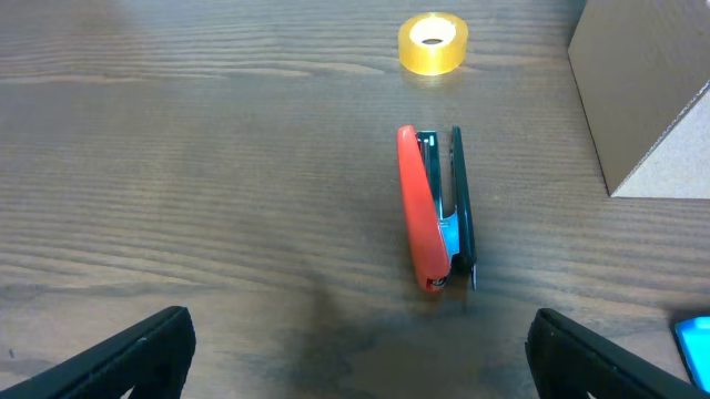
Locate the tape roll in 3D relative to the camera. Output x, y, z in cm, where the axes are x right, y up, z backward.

(6.0, 13.0, -27.6)

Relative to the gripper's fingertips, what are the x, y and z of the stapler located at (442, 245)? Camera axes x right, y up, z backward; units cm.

(4.2, 1.1, -8.2)

